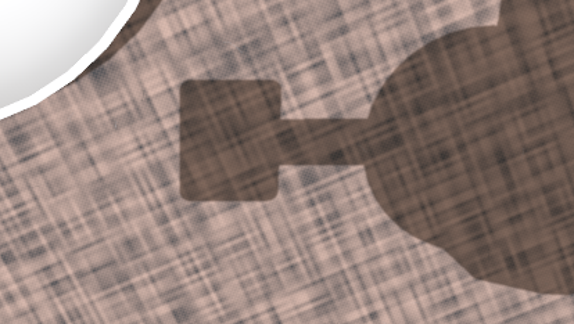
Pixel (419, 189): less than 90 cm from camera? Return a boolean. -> True
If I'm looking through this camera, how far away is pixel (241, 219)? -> 39.0 cm
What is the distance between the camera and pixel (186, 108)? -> 37.6 cm
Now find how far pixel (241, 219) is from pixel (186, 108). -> 4.4 cm
